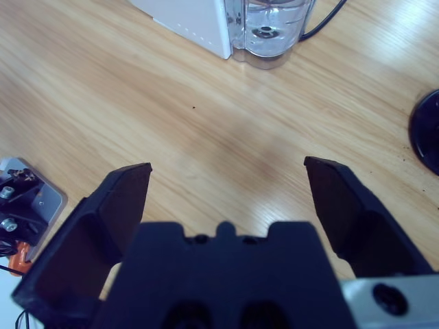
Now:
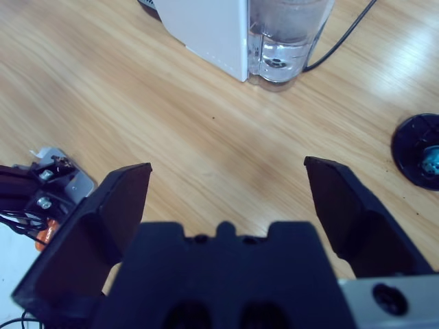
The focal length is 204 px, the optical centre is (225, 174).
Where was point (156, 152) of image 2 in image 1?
[129, 154]
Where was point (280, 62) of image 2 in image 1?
[271, 31]
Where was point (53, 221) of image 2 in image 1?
[24, 243]
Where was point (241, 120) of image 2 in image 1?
[226, 108]
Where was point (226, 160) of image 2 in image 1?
[212, 158]
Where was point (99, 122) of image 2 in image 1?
[61, 122]
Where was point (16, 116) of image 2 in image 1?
out of view
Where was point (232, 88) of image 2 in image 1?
[214, 68]
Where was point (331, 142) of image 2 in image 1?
[337, 129]
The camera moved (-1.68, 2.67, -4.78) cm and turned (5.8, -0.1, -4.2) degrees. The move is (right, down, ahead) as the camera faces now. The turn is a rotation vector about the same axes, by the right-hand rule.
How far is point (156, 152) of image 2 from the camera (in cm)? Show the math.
In image 1: (129, 154)
Lens distortion: small
With the camera's turn undone = (129, 154) rotated by (-5.8, 0.1, 4.2) degrees = (131, 168)
Shift in x = 131 − 156 = -25 px
Pixels from centre = 131 − 225 = -94 px
Depth = (focal length × move right − pixels from centre × move ahead) ÷ shift = (204 × (-1.68) − (-94) × (-4.78)) ÷ (-25) = (-342.72 − 449.32) ÷ (-25) = -792.04 ÷ (-25) = 31.7 cm
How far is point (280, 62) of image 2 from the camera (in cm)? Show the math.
In image 1: (271, 31)
Lens distortion: small
With the camera's turn undone = (271, 31) rotated by (-5.8, 0.1, 4.2) degrees = (278, 63)
Shift in x = 278 − 280 = -2 px, too small to triangulate
Depth ≈ 26.1 cm
